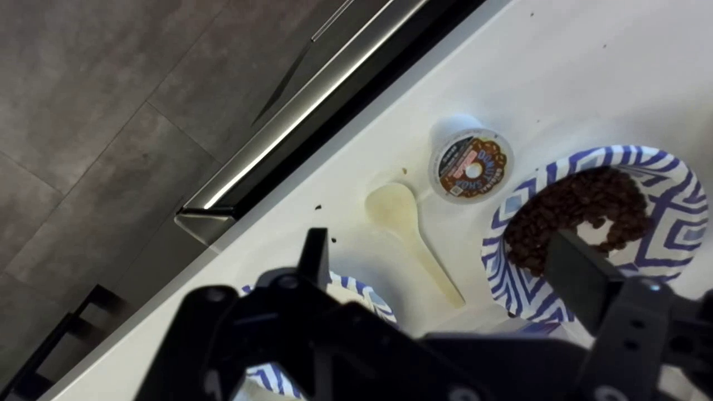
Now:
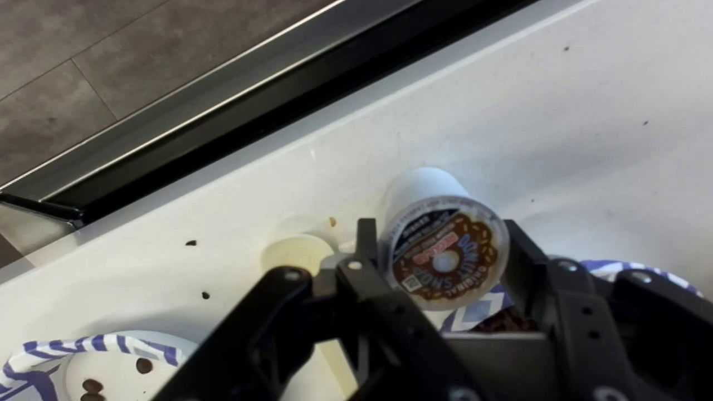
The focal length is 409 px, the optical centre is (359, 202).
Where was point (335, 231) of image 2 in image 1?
[407, 176]
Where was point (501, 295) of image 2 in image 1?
[526, 189]
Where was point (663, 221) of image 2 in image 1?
[640, 110]
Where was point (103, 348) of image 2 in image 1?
hidden
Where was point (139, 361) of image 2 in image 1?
hidden
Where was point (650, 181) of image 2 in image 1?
[620, 84]
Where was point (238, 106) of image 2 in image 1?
[319, 111]
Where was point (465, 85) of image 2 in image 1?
[468, 58]
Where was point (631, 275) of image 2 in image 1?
on the gripper
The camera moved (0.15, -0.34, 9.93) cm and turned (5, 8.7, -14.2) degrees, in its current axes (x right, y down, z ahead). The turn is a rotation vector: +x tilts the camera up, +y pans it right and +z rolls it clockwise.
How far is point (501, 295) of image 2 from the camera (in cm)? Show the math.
Match in image 1: (526, 189)
Lens distortion: small
Without the rotation = (526, 189) rotated by (-5, -8.7, 14.2) degrees = (452, 256)
Disparity in x = 452 − 501 = -49 px
Pixels from centre = 452 − 359 = 93 px
Depth = (focal length × move right − pixels from centre × move ahead) / disparity = (409 × 0.15 − 93 × 9.93) / (-49) = (61.35 − 923.49) / (-49) = -862.14 / (-49) = 17.6 cm
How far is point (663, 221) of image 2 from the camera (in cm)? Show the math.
Match in image 1: (640, 110)
Lens distortion: small
Without the rotation = (640, 110) rotated by (-5, -8.7, 14.2) degrees = (563, 210)
Disparity in x = 563 − 663 = -100 px
Pixels from centre = 563 − 359 = 204 px
Depth = (focal length × move right − pixels from centre × move ahead) / disparity = (409 × 0.15 − 204 × 9.93) / (-100) = (61.35 − 2025.72) / (-100) = -1964.37 / (-100) = 19.6 cm
